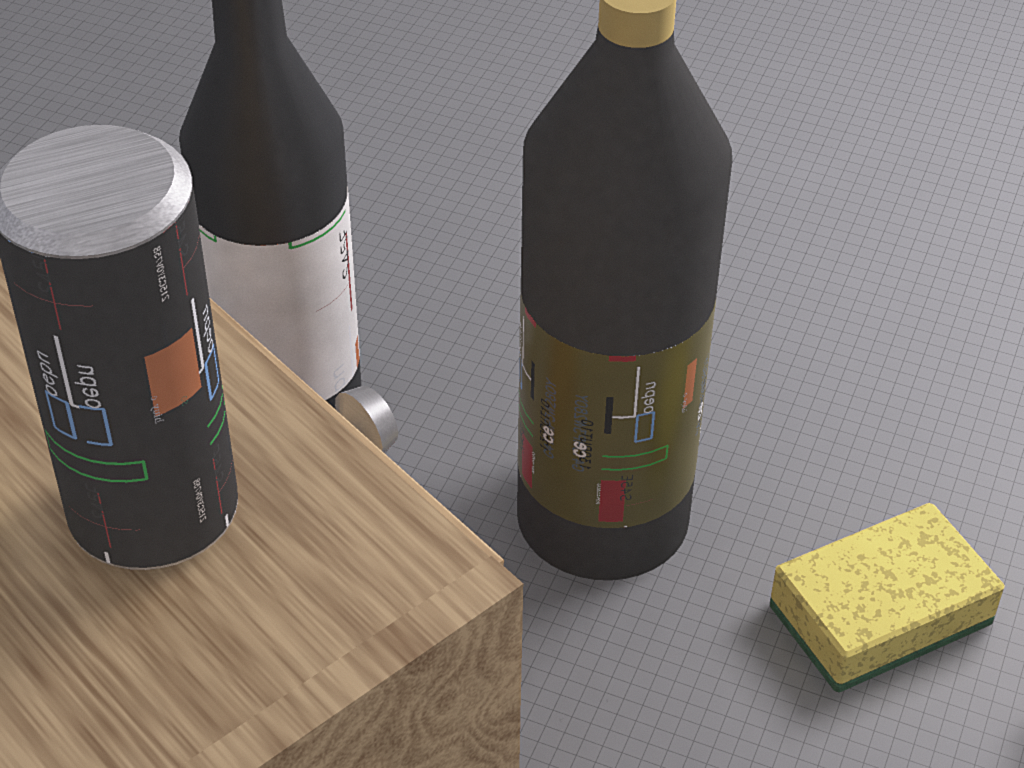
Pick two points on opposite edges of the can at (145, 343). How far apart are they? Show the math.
Physical size ≈ 5.2 cm
Endpoints: (26, 361), (214, 333)
Apparent size = sqrt((214 - 26)^2 + (361 - 333)^2) = 190 px
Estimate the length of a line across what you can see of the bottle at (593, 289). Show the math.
Physical size ≈ 8.6 cm
Endpoints: (520, 288), (716, 291)
Apparent size = sqrt((716 - 520)^2 + (291 - 288)^2) = 196 px
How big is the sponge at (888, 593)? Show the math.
Physical size ≈ 9.6 cm
Endpoints: (793, 636), (976, 554)
Apparent size = sqrt((976 - 793)^2 + (636 - 554)^2) = 201 px
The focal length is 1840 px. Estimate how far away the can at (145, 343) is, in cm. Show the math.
Distance = focal length * physical size / apparent size = 1840 * 5.2 / 190 = 50.4 cm
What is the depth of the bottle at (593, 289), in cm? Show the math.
Distance = focal length * physical size / apparent size = 1840 * 8.6 / 196 = 80.7 cm
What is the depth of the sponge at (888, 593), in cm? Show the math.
Distance = focal length * physical size / apparent size = 1840 * 9.6 / 201 = 87.9 cm
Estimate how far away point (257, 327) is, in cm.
89.0
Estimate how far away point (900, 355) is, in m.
1.019
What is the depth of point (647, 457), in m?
0.846
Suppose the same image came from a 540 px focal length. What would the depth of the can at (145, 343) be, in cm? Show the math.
Distance = focal length * physical size / apparent size = 540 * 5.2 / 190 = 14.8 cm
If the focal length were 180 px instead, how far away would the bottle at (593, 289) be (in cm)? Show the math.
Distance = focal length * physical size / apparent size = 180 * 8.6 / 196 = 7.9 cm
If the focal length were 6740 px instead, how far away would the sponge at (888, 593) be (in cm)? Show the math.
Distance = focal length * physical size / apparent size = 6740 * 9.6 / 201 = 321.9 cm
